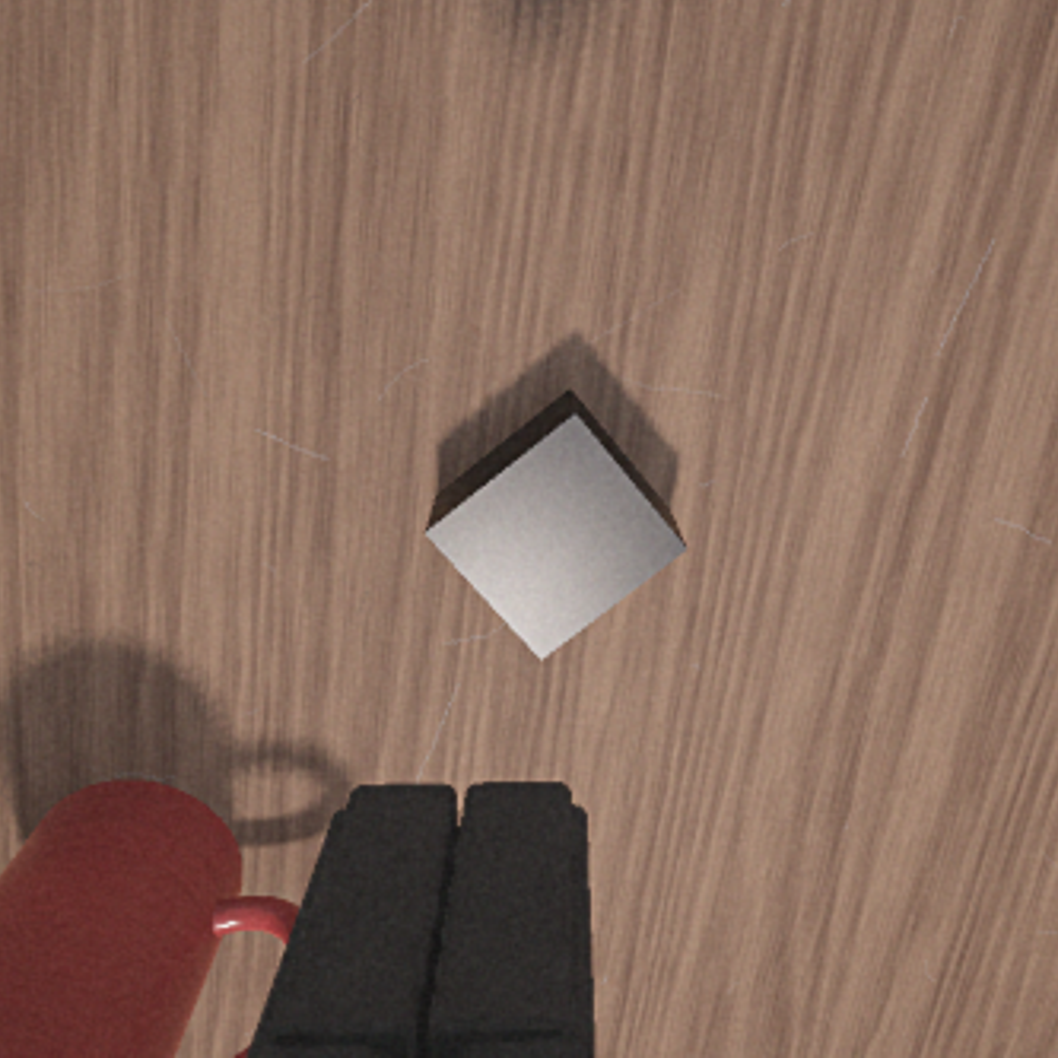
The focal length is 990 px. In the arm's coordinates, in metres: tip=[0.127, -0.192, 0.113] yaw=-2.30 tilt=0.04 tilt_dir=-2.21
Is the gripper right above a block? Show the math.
Block: pixel (554, 525)
Going straight down, the gripper lands at: (507, 418)
Offset right in the picture ≈ 0.012 m
Offset up in the picture ≈ -0.021 m
Picture right, in the arm's axes = (cos(yaw), sin(yaw)) = (cos(-2.30), sin(-2.30)) = (-0.666, -0.746)
Picture up, in the arm's axes = (-sin(yaw), cos(yaw)) = (0.746, -0.666)
Move = offset right × picture right + offset up × picture up = 0.012 × (-0.666, -0.746) + (-0.021) × (0.746, -0.666) = (-0.024, 0.005) m
Goal = tip + move = (0.127, -0.192) + (-0.024, 0.005) = (0.103, -0.187) m
Length of the move = √((-0.024)² + 0.005²) = 0.025 m
Lined up (within 0.02 m)? 0.025 ≥ 0.02, so no
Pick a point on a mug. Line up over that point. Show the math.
Mug: pixel (90, 935)
Going straight down, the gripper lands at: (507, 418)
Offset right in the picture ≈ -0.108 m
Offset up in the picture ≈ -0.118 m
Picture right, in the arm's axes = (cos(yaw), sin(yaw)) = (cos(-2.30), sin(-2.30)) = (-0.666, -0.746)
Picture up, in the arm's axes = (-sin(yaw), cos(yaw)) = (0.746, -0.666)
Move = offset right × picture right + offset up × picture up = -0.108 × (-0.666, -0.746) + (-0.118) × (0.746, -0.666) = (-0.016, 0.159) m
Goal = tip + move = (0.127, -0.192) + (-0.016, 0.159) = (0.111, -0.033) m
Length of the move = √((-0.016)² + 0.159²) = 0.160 m
Lined up to begin with (within 0.02 m)? 0.160 ≥ 0.02, so no
